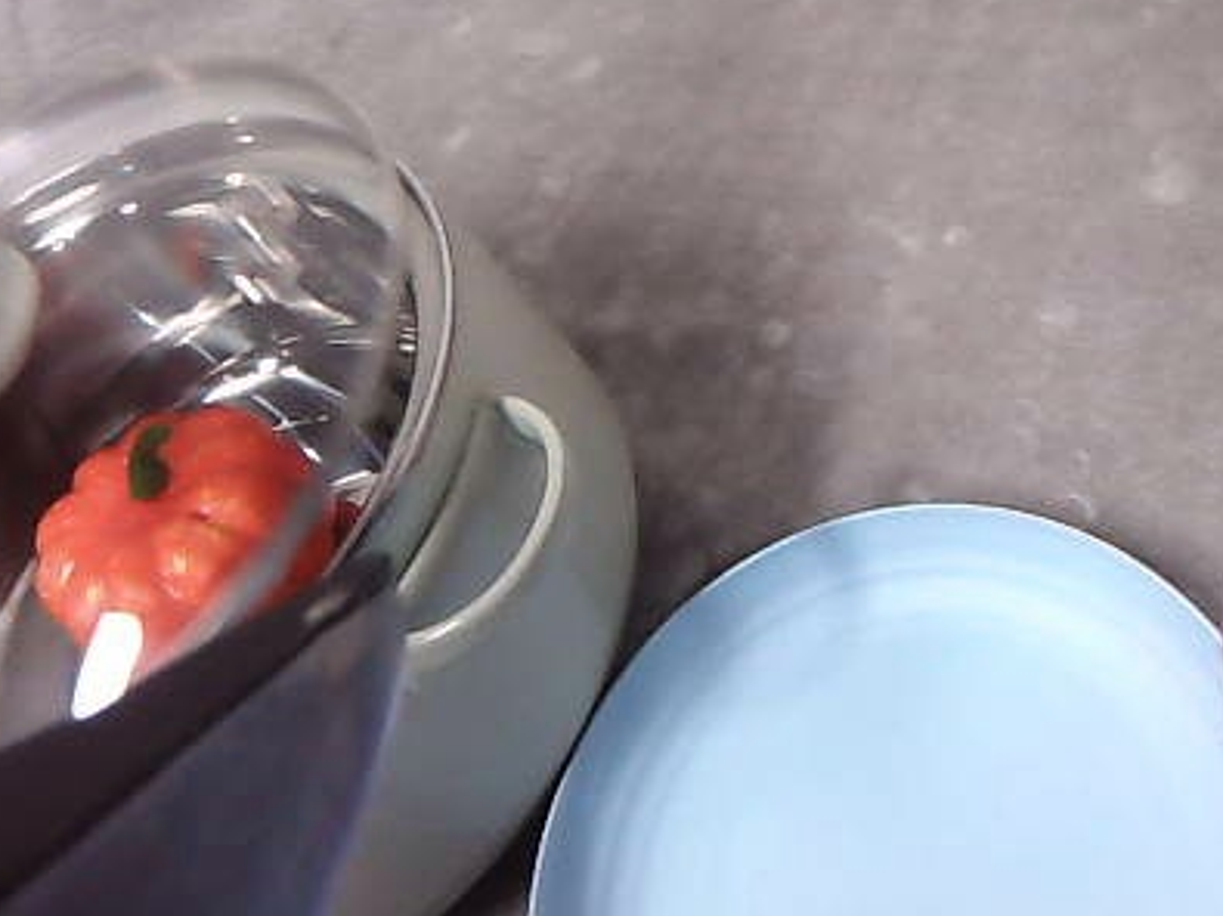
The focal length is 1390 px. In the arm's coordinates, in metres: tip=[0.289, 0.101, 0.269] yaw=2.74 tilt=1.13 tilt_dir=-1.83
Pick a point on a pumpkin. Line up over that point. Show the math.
Pumpkin: pixel (178, 521)
Spot straight below the gripper: below the picture
Gap right in the picture ≈ -0.222 m
Gap up in the picture ≈ 0.146 m
Picture right, in the arm's axes = (cos(yaw), sin(yaw)) = (cos(2.74), sin(2.74)) = (-0.920, 0.391)
Picture up, in the arm's axes = (-sin(yaw), cos(yaw)) = (-0.391, -0.920)
Move = gap right × picture right + gap up × picture up = -0.222 × (-0.920, 0.391) + 0.146 × (-0.391, -0.920) = (0.147, -0.221) m
Target = tip + move = (0.289, 0.101) + (0.147, -0.221) = (0.436, -0.120) m
Distance to move = √(0.147² + (-0.221)²) = 0.265 m
Lined up before moving (within 0.02 m)? 0.265 ≥ 0.02, so no
